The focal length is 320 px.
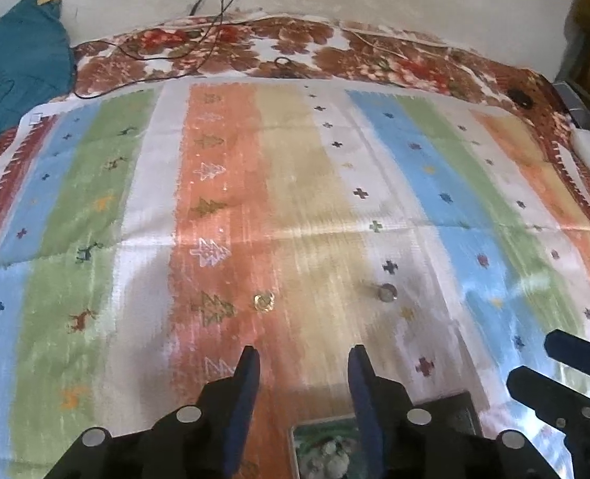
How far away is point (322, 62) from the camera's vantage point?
705mm

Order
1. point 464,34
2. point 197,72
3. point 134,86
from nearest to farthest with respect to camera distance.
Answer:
point 134,86 < point 197,72 < point 464,34

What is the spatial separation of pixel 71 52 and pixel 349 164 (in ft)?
2.71

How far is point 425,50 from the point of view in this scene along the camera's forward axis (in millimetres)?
798

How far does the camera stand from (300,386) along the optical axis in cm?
25.9

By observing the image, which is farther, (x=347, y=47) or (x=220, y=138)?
(x=347, y=47)

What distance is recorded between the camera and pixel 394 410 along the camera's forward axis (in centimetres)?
8.0

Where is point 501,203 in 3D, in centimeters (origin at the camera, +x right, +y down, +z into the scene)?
(34.7, -7.1, 46.5)

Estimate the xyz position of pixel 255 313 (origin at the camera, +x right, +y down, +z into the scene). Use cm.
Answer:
(-3.8, 6.9, 29.8)

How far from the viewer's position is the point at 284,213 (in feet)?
1.25

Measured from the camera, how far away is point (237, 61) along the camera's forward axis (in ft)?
2.18

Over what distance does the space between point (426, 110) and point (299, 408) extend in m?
0.66

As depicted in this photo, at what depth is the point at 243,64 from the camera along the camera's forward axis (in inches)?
25.96

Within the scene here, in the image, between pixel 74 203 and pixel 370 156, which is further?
pixel 370 156

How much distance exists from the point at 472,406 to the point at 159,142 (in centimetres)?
50.5

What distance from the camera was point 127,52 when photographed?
658mm

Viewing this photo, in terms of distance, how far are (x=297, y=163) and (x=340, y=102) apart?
0.23 m
